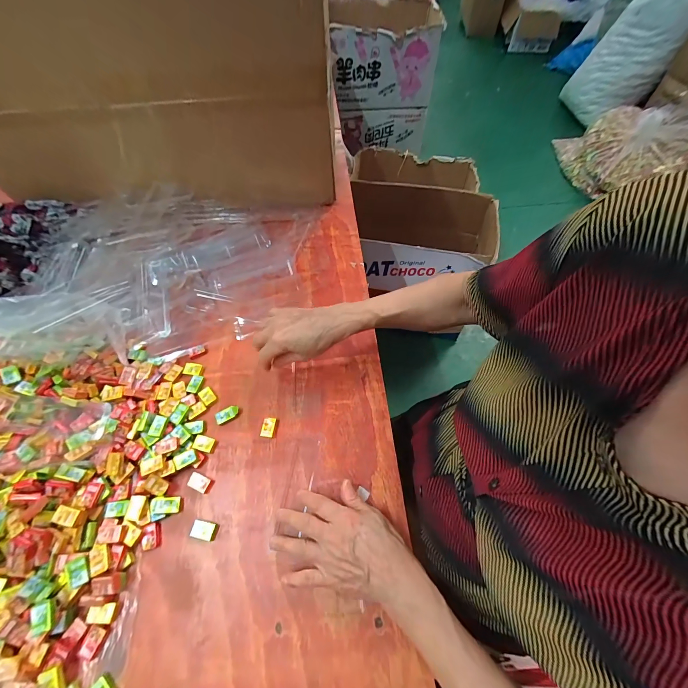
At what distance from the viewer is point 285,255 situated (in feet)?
1.81

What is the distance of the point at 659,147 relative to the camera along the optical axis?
1.55 meters

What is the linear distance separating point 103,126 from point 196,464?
53.1cm

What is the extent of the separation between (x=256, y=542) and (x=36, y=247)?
23.92 inches

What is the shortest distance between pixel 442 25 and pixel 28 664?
7.571 ft

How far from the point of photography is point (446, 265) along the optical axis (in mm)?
981

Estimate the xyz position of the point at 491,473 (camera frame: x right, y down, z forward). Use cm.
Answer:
(14.0, 12.3, 29.6)

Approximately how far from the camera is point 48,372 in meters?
0.42

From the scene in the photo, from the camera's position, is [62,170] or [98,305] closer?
[98,305]

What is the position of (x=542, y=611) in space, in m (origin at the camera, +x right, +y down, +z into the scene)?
(0.148, 0.198, 0.230)

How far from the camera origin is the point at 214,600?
0.33 m

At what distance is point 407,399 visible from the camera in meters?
1.14

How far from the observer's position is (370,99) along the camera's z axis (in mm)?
1596

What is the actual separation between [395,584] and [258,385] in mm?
285

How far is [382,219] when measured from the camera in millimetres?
1198

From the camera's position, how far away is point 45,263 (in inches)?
20.44

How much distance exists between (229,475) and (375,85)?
1.86m

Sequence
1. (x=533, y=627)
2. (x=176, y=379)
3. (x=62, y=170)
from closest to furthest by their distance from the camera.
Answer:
1. (x=533, y=627)
2. (x=176, y=379)
3. (x=62, y=170)

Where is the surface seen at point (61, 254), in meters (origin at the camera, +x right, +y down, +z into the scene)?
(-0.486, -0.155, 0.535)

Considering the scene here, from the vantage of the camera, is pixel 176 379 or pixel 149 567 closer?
pixel 149 567

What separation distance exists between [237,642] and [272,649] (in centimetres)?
3.6

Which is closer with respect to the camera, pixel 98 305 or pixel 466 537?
pixel 466 537

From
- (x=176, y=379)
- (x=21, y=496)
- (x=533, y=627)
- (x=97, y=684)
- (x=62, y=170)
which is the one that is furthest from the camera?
(x=62, y=170)
